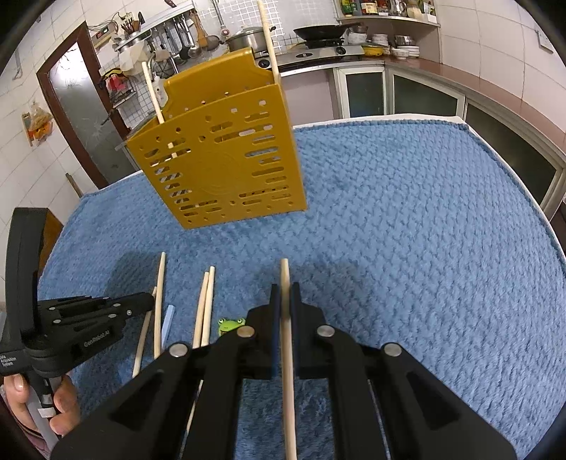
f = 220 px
> Would you say the holder at (219, 148) sits under 10 cm away from the camera?
nope
> What distance is the surface at (388, 192) from the camera at? (in centimetres)
21.6
> Which has the larger distance to the camera, the surface at (180, 152) or the surface at (371, 335)?
surface at (180, 152)
> Who's farther from the camera here, the surface at (324, 52) or the surface at (360, 255)?
surface at (324, 52)
> need distance the surface at (360, 255) to the holder at (219, 148)
(in centimetres)
15.1
